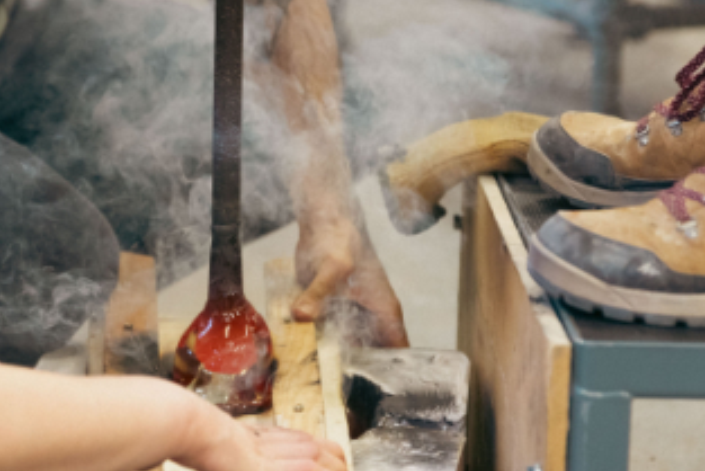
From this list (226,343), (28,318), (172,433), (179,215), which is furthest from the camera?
(179,215)

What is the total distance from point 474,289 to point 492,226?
21 centimetres

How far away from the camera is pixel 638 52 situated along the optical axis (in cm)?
449

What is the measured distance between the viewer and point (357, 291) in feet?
4.69

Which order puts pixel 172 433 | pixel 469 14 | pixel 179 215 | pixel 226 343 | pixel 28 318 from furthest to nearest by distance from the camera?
pixel 469 14, pixel 179 215, pixel 28 318, pixel 226 343, pixel 172 433

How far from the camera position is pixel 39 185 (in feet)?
5.02

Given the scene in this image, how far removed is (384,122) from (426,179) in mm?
457

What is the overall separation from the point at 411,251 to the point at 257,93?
111 cm

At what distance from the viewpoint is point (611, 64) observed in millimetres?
3593

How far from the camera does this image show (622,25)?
3.59 m

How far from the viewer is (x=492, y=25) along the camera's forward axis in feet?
14.5

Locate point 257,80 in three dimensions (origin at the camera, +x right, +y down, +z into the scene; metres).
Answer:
(-0.12, -0.20, 1.62)

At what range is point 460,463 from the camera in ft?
3.95

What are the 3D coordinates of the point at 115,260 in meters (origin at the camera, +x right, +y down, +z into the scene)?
(-0.29, 0.03, 1.55)

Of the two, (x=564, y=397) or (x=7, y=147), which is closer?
(x=564, y=397)

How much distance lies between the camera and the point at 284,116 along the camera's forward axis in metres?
1.59

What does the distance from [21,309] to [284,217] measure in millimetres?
399

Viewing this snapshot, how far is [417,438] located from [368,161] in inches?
25.7

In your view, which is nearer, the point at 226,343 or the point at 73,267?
the point at 226,343

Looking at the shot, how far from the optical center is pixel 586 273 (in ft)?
3.39

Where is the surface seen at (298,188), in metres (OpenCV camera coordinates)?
(-0.06, -0.05, 1.48)

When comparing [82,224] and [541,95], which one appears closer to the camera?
[82,224]

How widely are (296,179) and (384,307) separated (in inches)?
7.5
